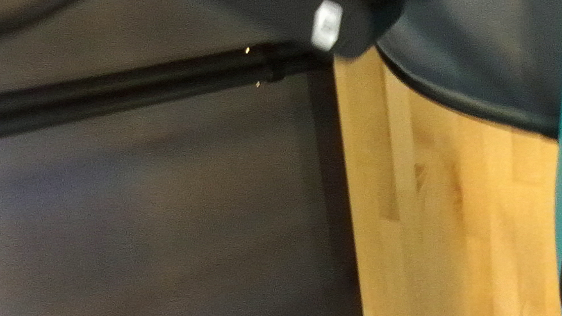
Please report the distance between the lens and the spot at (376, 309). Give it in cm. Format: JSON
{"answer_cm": 78.3}
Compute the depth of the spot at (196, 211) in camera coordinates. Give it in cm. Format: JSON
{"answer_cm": 92.0}
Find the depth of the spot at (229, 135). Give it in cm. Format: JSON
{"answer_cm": 94.2}
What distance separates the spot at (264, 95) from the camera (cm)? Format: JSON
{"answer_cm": 96.7}
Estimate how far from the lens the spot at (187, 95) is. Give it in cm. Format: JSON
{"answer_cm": 85.7}
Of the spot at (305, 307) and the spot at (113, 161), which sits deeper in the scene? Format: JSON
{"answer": "spot at (305, 307)"}
